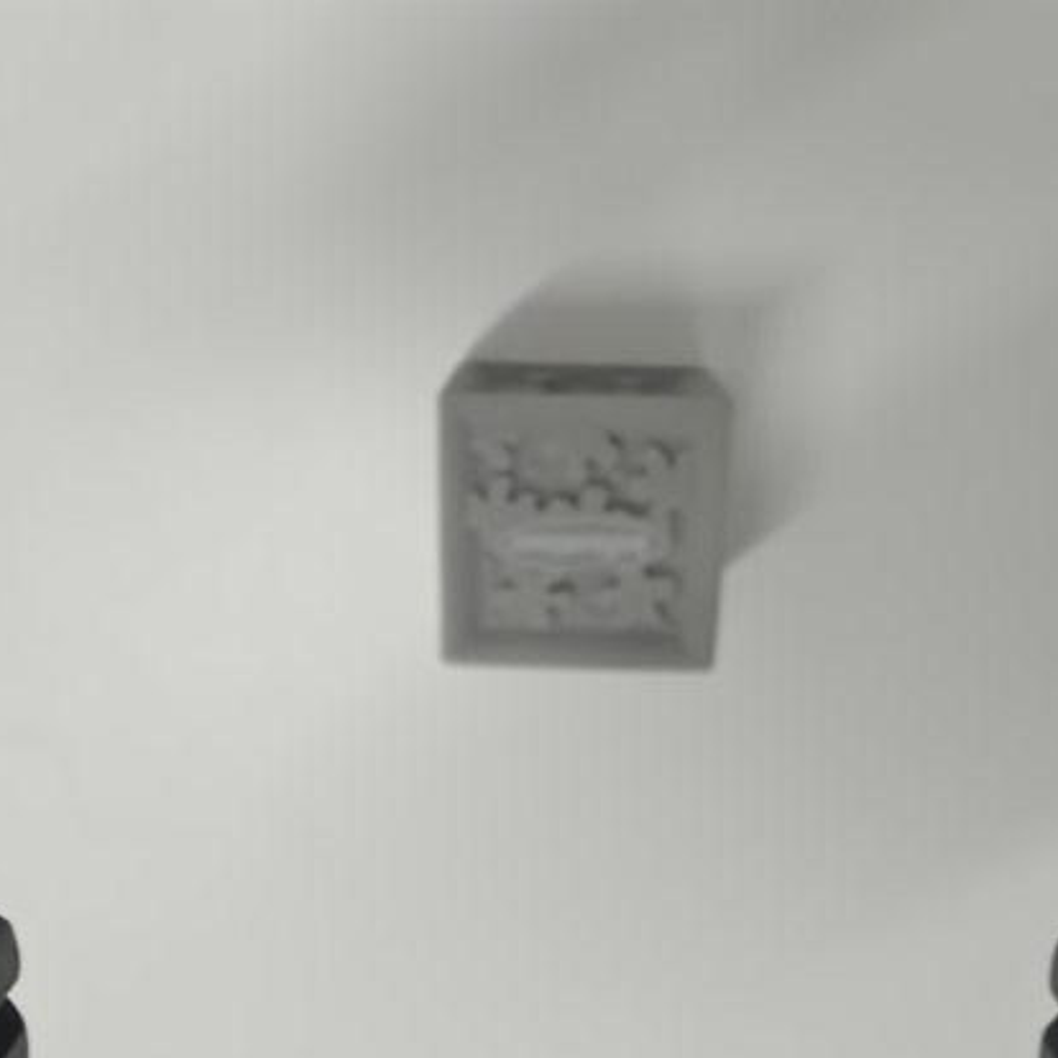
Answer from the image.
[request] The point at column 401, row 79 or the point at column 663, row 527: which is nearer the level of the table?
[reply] The point at column 401, row 79 is lower.
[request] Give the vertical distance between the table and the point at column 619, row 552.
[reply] It's 50 mm up.
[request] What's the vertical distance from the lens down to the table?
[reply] The camera is at 292 mm.
